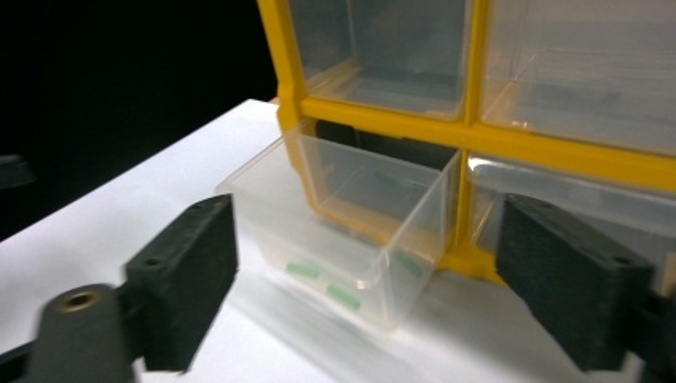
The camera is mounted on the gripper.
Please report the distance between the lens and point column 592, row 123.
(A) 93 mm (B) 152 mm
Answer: B
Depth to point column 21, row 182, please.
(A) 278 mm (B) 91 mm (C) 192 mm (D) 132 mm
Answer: A
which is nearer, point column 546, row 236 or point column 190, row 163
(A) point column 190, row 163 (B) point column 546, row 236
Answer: B
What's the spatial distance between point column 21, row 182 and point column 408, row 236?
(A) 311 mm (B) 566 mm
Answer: A
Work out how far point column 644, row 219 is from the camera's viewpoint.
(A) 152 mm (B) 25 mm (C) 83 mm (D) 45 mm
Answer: A
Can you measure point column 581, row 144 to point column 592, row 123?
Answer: 10 mm
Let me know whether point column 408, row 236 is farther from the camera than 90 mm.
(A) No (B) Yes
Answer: B
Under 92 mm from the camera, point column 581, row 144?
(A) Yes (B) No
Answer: B
